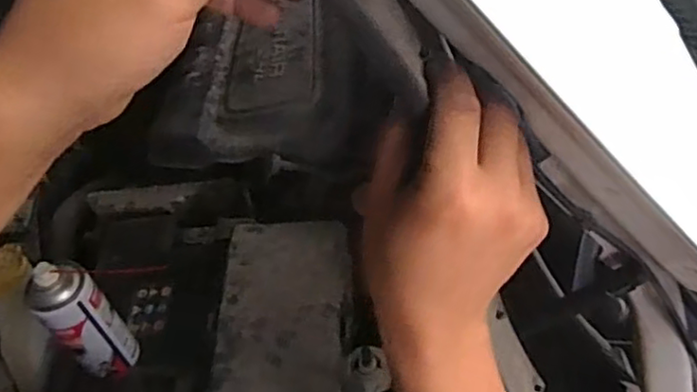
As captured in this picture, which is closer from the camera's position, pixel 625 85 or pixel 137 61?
pixel 137 61

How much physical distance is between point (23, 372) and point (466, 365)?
2.249 feet

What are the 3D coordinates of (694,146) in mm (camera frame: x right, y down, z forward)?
(306, -44, 559)

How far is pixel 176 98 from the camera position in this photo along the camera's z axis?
1.059 metres

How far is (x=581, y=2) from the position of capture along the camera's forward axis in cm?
61.6

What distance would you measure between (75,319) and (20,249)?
0.762ft

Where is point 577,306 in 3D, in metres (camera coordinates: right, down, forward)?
(0.214, 0.103, 0.596)

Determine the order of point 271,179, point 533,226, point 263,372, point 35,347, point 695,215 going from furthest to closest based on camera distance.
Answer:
point 271,179, point 35,347, point 263,372, point 695,215, point 533,226

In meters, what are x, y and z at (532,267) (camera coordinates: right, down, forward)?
(0.181, 0.070, 0.626)

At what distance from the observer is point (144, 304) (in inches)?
33.46

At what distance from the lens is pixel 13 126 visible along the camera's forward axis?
0.230 metres

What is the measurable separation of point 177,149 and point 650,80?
682mm

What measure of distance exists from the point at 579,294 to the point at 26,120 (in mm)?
505

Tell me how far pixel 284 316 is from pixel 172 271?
0.191 metres

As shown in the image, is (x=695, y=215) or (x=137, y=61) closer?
(x=137, y=61)

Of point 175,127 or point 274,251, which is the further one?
point 175,127

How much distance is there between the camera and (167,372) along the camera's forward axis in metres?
0.778

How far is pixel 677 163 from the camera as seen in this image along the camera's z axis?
56.7cm

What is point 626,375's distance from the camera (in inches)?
21.52

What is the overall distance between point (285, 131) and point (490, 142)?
694 millimetres

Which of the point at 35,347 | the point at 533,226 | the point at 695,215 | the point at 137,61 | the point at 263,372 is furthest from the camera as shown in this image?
the point at 35,347

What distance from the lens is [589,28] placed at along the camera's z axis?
61.2cm

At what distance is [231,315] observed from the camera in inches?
30.19
